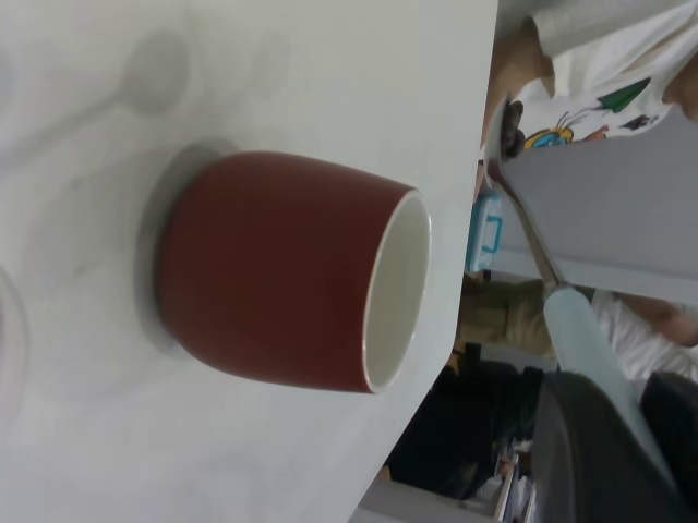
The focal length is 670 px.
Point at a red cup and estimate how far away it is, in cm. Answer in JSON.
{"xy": [295, 256], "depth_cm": 22.7}
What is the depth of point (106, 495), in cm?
25.5
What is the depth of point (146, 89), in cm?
23.4
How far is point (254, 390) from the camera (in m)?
0.353
